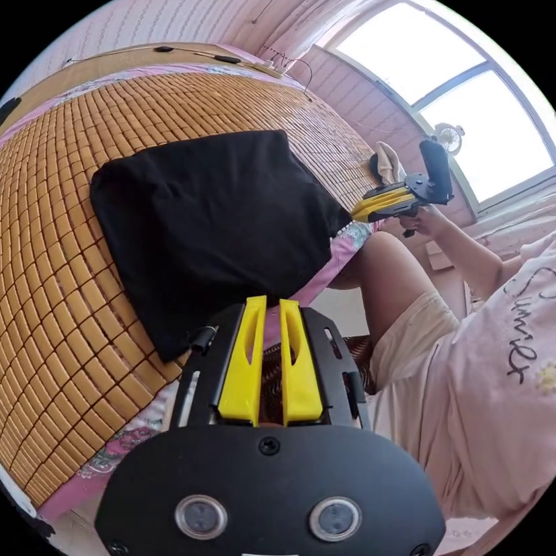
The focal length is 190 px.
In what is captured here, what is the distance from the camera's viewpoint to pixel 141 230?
187 millimetres

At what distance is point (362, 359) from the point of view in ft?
1.126

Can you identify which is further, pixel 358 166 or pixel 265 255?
pixel 358 166

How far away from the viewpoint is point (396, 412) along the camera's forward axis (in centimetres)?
18.3

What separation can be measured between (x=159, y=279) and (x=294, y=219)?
22.1 centimetres

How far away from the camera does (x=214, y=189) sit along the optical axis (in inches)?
9.96

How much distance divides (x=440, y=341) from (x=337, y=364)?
0.959 ft

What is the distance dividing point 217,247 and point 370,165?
76.3 cm

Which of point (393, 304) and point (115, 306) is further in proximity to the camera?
point (393, 304)

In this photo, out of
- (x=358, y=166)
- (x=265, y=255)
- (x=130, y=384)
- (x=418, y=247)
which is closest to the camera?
(x=130, y=384)

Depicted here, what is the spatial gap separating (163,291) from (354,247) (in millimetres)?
402

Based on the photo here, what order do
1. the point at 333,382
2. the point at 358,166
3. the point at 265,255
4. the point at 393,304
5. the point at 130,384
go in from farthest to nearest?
the point at 358,166 → the point at 393,304 → the point at 265,255 → the point at 130,384 → the point at 333,382

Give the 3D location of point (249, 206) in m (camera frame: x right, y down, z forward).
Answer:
(-0.042, -0.109, 0.273)

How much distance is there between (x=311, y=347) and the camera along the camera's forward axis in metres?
0.083

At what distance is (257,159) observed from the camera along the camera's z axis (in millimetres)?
318

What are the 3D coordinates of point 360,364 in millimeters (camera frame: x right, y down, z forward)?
(165, 168, 327)

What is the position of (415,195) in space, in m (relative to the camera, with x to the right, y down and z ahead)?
(0.242, -0.152, 0.269)

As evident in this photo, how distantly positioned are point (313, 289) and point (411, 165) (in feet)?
4.757

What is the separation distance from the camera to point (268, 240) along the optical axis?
0.271 metres

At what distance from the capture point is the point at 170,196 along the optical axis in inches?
8.46

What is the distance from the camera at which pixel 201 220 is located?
23.0 centimetres

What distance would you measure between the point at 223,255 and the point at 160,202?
4.40 inches

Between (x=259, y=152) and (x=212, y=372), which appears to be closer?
(x=212, y=372)
